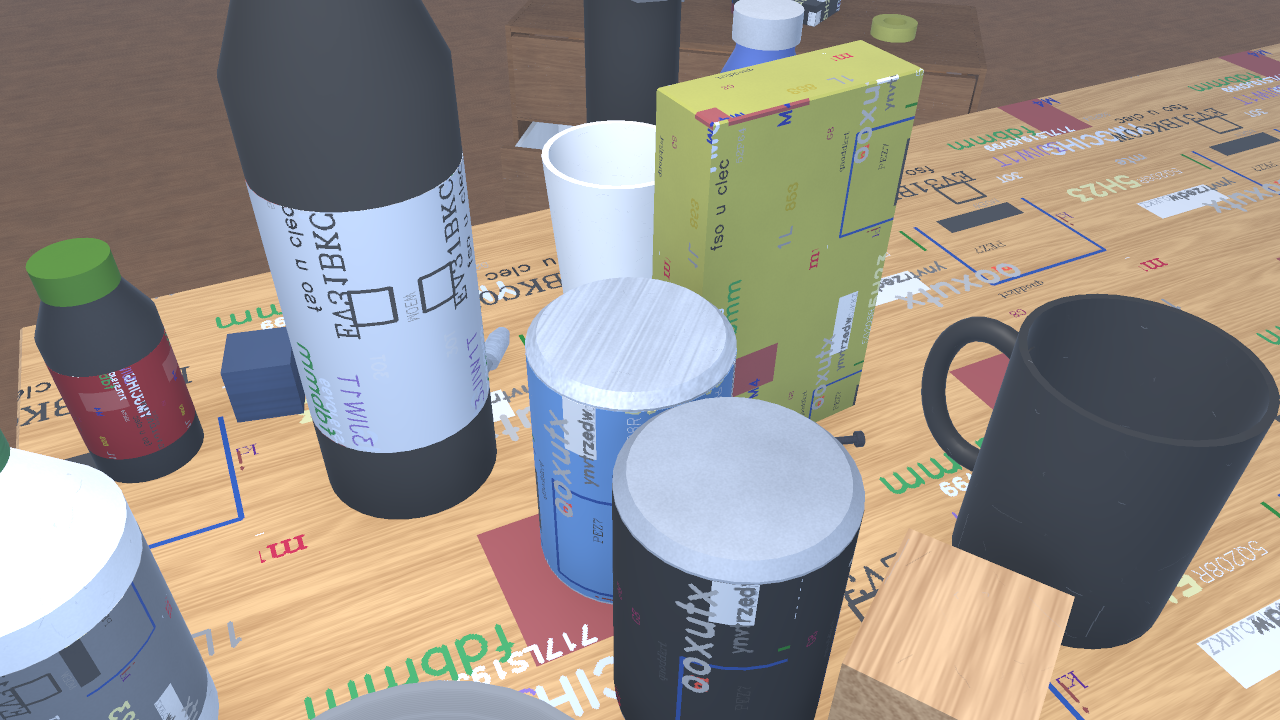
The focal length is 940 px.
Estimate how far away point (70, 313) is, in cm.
36.9
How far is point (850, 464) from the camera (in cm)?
27.9
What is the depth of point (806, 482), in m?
0.272
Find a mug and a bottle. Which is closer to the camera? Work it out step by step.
Mug: at (1095, 473), depth ≈ 30.8 cm
Bottle: at (112, 363), depth ≈ 38.0 cm
Compare the depths: 30.8 < 38.0
Closer: mug
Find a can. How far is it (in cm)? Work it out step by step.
Position in the image: (729, 561)
Endpoints: (613, 558), (852, 558)
Apparent size = 852 - 613 = 239 px
Real size ≈ 6.9 cm
Depth = focal length × real size / apparent size = 940 × 6.9 / 239 = 27.1 cm
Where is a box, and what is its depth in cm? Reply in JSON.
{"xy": [786, 210], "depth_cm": 35.9}
